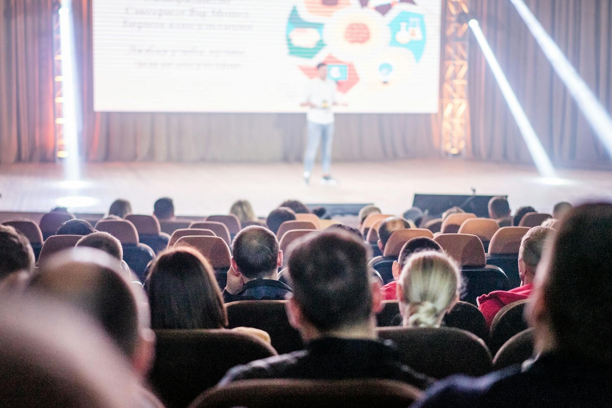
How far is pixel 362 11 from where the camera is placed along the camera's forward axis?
33.4 feet

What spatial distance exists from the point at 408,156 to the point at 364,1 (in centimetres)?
286

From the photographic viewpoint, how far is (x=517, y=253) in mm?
3849

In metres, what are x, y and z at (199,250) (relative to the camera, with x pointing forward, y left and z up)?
(3.29, 0.49, -0.21)

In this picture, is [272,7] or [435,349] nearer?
[435,349]

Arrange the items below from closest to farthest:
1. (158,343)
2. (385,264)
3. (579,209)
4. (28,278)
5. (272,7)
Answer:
(28,278) → (579,209) → (158,343) → (385,264) → (272,7)

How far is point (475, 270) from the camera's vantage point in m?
3.27

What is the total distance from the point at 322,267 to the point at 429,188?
748 centimetres

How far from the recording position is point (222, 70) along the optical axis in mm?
9837

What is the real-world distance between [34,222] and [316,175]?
6.06m

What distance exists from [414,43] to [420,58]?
0.22m

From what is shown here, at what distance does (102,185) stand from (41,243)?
14.6 feet

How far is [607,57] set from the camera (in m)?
12.0

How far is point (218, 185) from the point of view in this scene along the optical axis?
8.57 meters

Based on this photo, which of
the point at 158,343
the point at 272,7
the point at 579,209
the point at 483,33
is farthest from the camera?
the point at 483,33

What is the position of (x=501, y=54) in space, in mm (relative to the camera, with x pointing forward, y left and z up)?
(11812, -3231, 2468)

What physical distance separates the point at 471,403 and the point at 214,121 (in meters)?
10.3

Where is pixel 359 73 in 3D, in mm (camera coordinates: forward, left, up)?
(10294, -777, 1882)

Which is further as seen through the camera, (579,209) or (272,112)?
(272,112)

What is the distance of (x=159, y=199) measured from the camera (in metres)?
5.15

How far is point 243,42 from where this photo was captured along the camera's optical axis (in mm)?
9871

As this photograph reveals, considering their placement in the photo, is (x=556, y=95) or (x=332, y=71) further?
(x=556, y=95)

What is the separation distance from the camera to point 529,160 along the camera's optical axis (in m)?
11.9
